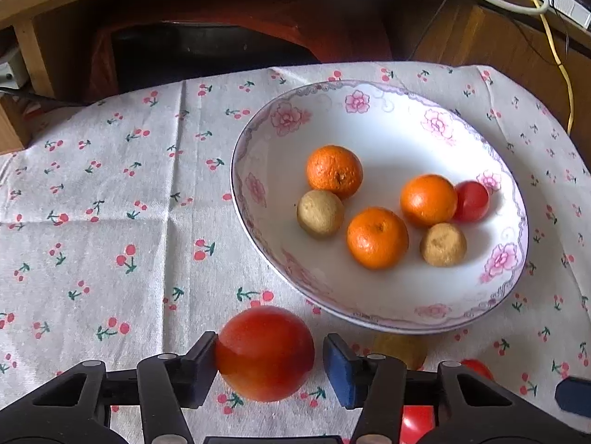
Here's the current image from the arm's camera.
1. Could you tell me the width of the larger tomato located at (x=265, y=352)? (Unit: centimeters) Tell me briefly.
About 3.8 cm, judging by the image.
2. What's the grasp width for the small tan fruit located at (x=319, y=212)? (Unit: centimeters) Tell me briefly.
2.5 cm or so.
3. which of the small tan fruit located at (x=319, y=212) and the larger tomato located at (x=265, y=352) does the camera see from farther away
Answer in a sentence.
I think the small tan fruit.
